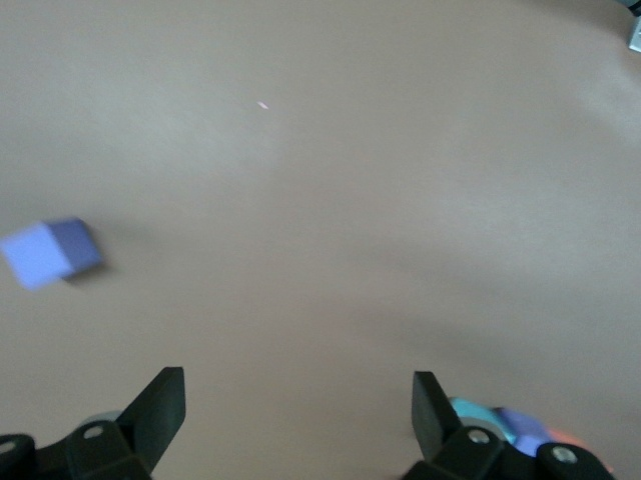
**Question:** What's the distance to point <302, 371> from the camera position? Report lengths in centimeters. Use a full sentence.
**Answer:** Point <302, 371> lies at roughly 52.0 centimeters from the camera.

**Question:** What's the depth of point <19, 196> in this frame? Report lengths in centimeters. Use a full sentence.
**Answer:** Point <19, 196> lies at roughly 47.9 centimeters from the camera.

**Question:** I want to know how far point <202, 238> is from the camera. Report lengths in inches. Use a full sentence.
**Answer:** The depth of point <202, 238> is 19.4 inches.

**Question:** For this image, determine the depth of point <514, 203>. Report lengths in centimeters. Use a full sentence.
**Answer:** Measured from the camera, point <514, 203> is 49.6 centimeters away.

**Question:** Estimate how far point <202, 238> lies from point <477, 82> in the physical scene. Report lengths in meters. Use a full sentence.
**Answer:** The direct distance between point <477, 82> and point <202, 238> works out to 0.393 meters.

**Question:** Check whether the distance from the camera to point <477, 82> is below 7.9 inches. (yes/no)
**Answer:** no

